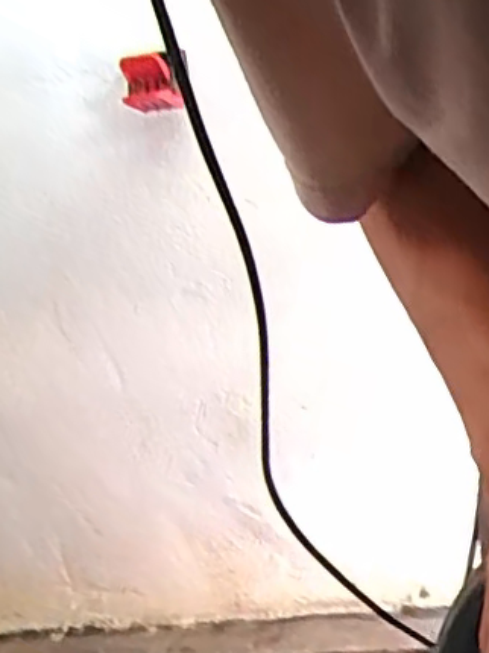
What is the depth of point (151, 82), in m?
1.424
